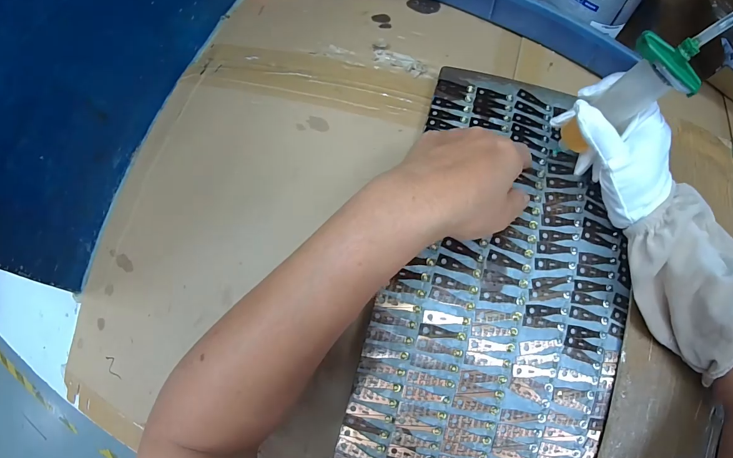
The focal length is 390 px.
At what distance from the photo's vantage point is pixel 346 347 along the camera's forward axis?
292 millimetres

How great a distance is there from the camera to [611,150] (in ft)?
0.690

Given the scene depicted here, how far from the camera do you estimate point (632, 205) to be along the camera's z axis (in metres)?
0.220

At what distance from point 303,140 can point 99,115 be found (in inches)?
8.34

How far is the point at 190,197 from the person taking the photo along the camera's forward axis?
13.31 inches

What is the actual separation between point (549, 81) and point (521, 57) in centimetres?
4.2

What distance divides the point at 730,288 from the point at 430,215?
0.222 m

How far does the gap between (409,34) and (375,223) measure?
300 mm

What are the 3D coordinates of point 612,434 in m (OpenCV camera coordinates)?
(0.184, 0.157, 0.217)

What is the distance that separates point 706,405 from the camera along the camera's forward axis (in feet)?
0.671

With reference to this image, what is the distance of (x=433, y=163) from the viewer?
21.0 centimetres

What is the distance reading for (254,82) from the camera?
375 millimetres

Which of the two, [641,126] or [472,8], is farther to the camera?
[472,8]

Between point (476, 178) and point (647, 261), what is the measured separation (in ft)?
0.471

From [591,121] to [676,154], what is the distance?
16.4 centimetres

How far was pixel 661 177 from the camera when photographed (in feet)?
0.683

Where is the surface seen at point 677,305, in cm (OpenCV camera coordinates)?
(22.3, 5.4, 20.5)

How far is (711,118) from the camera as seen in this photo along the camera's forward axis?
1.171ft

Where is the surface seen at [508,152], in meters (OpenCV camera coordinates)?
(0.086, -0.048, 0.221)
